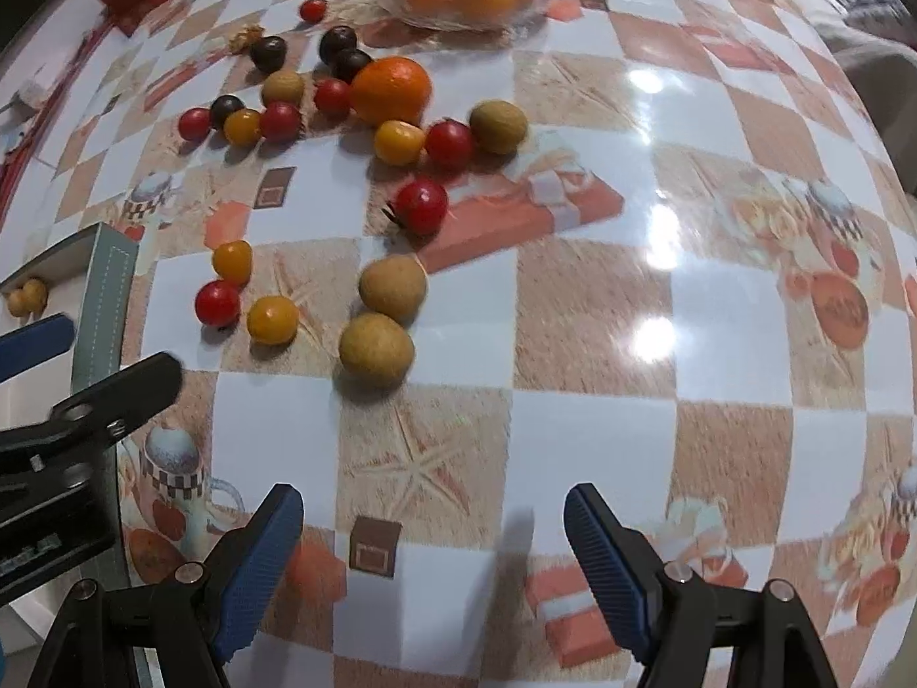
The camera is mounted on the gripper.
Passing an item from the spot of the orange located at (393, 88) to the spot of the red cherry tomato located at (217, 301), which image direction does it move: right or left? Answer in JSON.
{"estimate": "left"}
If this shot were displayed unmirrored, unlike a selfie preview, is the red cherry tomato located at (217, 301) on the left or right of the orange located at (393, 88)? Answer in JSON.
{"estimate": "left"}
